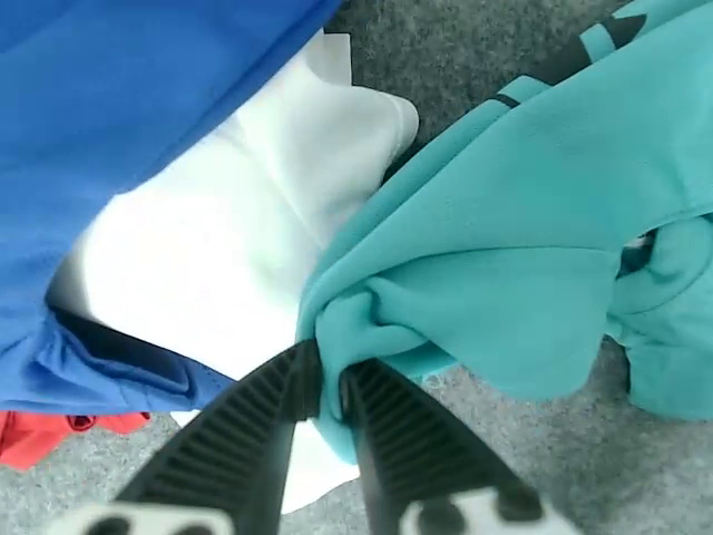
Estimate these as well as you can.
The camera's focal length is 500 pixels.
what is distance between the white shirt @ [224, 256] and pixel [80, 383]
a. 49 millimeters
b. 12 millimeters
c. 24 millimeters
a. 49 millimeters
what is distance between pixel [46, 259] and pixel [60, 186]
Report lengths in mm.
17 millimeters
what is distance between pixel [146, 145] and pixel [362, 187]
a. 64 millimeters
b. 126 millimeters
a. 64 millimeters
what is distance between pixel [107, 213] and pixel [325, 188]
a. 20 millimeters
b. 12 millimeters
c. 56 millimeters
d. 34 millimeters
c. 56 millimeters
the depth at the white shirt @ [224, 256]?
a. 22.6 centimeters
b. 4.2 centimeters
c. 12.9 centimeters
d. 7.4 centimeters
c. 12.9 centimeters
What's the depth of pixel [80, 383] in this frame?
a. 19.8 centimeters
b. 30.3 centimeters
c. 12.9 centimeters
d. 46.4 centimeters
c. 12.9 centimeters
